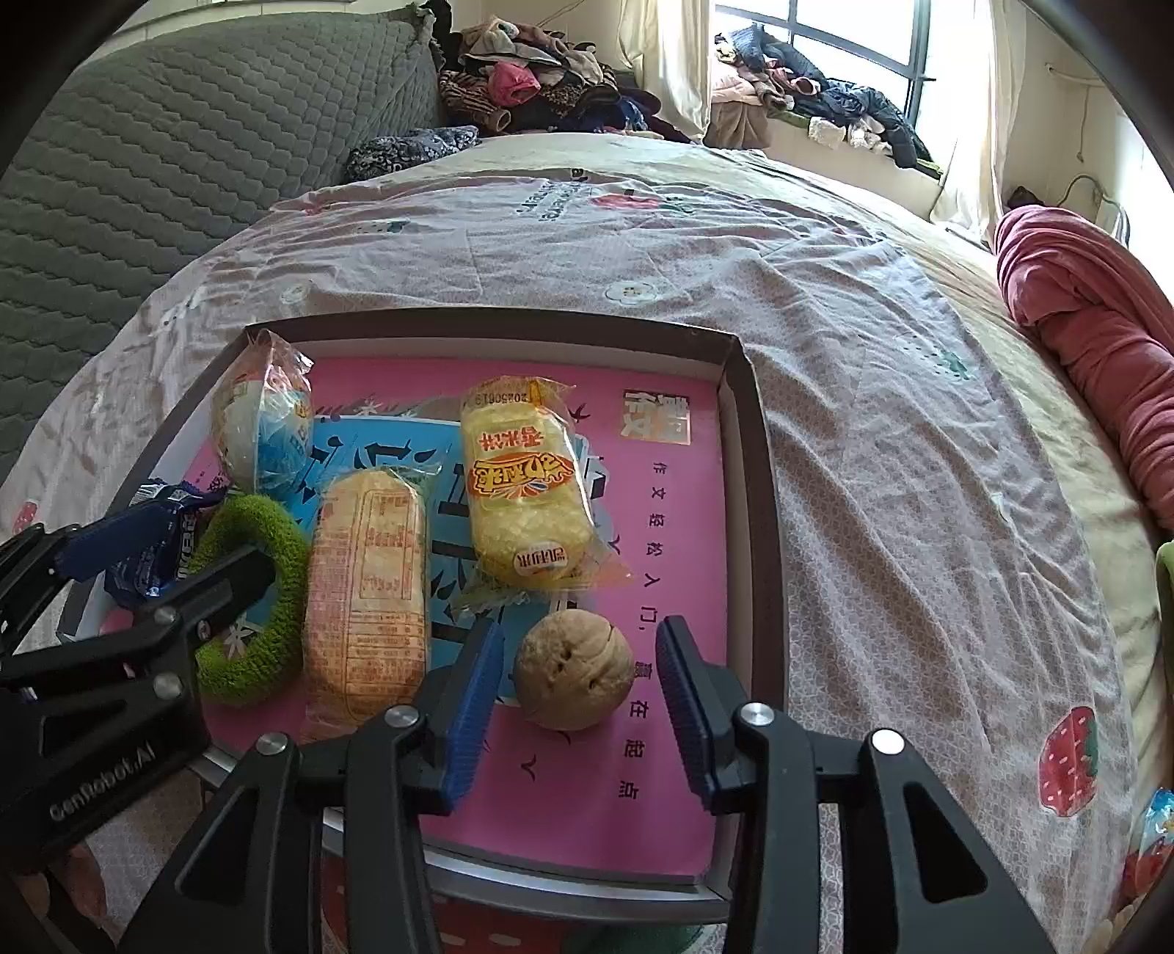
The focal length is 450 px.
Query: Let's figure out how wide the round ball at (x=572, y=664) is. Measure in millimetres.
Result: I'd put it at 31 mm.
